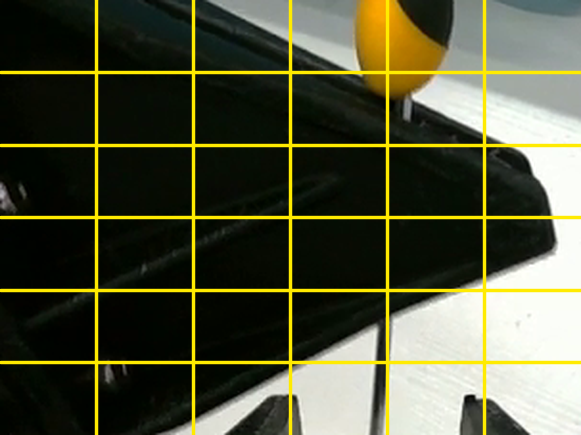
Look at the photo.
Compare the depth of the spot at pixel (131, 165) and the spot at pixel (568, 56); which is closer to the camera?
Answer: the spot at pixel (131, 165)
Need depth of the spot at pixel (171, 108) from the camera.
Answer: roughly 113 mm
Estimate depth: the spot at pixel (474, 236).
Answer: roughly 122 mm
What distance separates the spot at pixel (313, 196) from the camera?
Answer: roughly 117 mm
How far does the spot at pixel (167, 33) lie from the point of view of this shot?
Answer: roughly 107 mm
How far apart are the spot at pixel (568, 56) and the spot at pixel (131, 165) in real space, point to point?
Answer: roughly 365 mm
